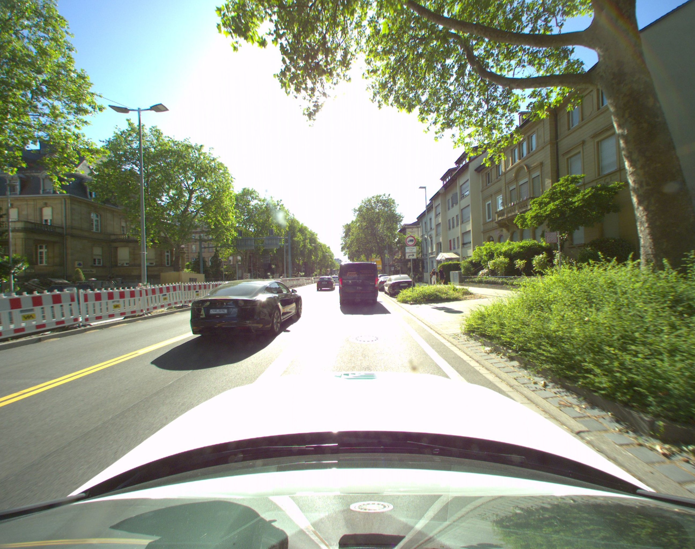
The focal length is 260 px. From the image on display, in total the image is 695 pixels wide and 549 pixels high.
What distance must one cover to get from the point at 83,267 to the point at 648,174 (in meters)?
43.6

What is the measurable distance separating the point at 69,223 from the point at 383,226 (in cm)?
4670

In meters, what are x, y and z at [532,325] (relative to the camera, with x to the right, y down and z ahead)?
(2.68, 0.77, 3.86)

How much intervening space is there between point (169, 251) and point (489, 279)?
40780mm

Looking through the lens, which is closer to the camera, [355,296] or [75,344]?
[75,344]

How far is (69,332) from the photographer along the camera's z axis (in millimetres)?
6809

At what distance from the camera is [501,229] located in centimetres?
2360

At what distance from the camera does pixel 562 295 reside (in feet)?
15.0

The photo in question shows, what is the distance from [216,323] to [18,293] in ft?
85.7

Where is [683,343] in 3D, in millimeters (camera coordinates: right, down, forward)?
(3370, 707, 2645)

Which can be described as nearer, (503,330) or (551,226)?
(503,330)

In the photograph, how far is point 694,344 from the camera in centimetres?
250

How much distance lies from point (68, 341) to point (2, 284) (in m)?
23.0

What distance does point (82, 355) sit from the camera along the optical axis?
5128 millimetres

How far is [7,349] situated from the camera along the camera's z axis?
220 inches

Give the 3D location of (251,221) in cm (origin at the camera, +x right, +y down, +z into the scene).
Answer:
(-1762, -890, 4559)

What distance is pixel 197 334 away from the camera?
17.7 feet

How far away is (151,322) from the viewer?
873 cm

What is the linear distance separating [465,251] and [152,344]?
30147mm

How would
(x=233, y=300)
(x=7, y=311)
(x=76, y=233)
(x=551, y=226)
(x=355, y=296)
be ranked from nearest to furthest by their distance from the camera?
(x=233, y=300), (x=7, y=311), (x=355, y=296), (x=551, y=226), (x=76, y=233)

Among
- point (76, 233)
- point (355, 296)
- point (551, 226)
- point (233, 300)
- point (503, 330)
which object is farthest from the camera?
point (76, 233)

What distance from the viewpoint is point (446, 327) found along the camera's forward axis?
7.06m

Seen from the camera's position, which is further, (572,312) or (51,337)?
(51,337)
